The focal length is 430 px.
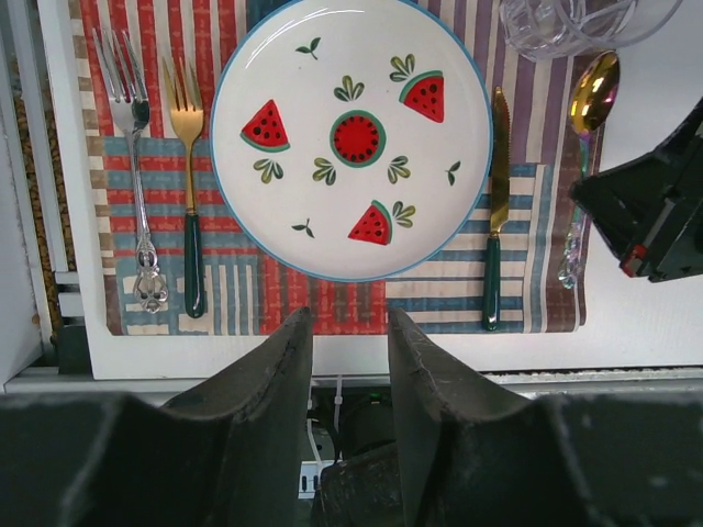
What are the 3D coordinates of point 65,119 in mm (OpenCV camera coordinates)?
(-213, -107, 311)

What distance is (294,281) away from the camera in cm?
35.4

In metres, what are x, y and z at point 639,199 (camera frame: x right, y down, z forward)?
(0.172, -0.039, 0.256)

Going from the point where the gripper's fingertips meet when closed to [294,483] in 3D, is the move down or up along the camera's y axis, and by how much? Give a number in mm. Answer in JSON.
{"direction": "down", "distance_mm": 34}

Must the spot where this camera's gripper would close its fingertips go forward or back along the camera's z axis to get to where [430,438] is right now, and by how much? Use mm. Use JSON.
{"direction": "back", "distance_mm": 83}

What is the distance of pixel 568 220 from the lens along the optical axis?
14.22 inches

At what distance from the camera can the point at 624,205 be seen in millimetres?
267

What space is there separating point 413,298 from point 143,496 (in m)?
0.336

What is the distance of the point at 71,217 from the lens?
33.0 centimetres

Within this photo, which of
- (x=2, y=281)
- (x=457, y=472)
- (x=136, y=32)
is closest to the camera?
(x=457, y=472)

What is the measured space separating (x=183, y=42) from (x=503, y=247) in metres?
0.294

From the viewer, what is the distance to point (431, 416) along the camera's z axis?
0.066 m

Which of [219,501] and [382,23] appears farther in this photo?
[382,23]

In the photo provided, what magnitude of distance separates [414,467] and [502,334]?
12.68 inches

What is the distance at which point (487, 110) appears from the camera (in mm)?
313

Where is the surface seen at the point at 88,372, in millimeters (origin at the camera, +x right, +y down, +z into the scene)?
(-235, 96, 374)

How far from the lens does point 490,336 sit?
1.248ft

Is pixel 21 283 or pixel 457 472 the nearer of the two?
pixel 457 472

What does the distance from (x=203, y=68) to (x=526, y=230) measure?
0.284 meters

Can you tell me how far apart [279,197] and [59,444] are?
30.7 cm

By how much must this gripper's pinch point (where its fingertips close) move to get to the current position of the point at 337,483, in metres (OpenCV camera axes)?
(-0.009, 0.121, 0.121)

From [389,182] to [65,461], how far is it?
317 millimetres

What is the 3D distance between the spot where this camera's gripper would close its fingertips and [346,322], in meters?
0.217

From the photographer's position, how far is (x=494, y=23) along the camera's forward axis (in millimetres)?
318

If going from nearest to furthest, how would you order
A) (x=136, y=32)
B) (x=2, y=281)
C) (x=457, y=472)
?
1. (x=457, y=472)
2. (x=136, y=32)
3. (x=2, y=281)

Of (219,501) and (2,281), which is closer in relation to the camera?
(219,501)

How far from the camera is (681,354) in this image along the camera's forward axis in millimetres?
407
